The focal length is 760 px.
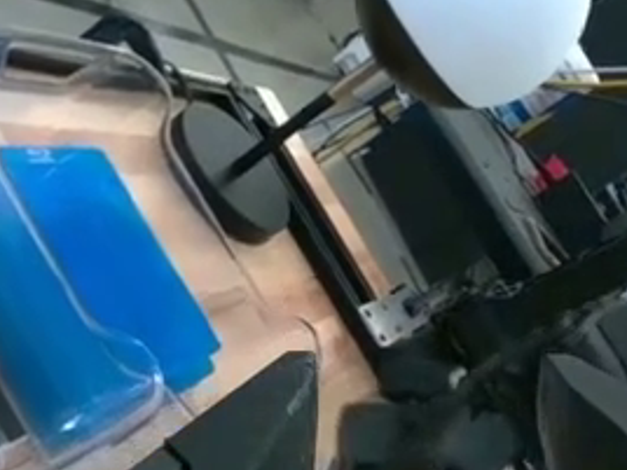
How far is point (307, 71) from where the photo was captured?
3.528 meters

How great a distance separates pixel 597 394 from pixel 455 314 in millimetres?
683

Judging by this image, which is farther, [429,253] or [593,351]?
[429,253]

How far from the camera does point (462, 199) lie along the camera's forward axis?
43.57 inches

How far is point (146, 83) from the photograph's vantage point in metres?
0.718

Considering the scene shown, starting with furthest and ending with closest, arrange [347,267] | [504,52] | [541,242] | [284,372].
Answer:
1. [541,242]
2. [347,267]
3. [504,52]
4. [284,372]

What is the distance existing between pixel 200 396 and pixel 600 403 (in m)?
0.483

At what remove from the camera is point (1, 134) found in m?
0.533

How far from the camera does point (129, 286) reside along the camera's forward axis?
0.498m

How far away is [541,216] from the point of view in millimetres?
1276

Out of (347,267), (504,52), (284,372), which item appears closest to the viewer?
(284,372)

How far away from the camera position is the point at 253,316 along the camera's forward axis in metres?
0.658

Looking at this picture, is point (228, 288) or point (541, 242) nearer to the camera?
point (228, 288)

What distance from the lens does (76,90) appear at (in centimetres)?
63.6

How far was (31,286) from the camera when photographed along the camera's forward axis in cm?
41.8

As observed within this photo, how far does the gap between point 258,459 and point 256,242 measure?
65.8 cm

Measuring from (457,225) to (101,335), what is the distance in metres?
0.782

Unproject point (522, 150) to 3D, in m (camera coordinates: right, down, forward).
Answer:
(0.402, -0.161, 1.435)

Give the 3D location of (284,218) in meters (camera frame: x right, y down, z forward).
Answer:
(-0.028, -0.016, 0.764)

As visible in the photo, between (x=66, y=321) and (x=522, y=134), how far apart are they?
1167mm

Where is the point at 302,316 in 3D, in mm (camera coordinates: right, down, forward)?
(-9, 79, 727)

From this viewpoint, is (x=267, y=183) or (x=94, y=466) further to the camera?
(x=267, y=183)

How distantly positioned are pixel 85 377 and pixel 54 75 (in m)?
0.308
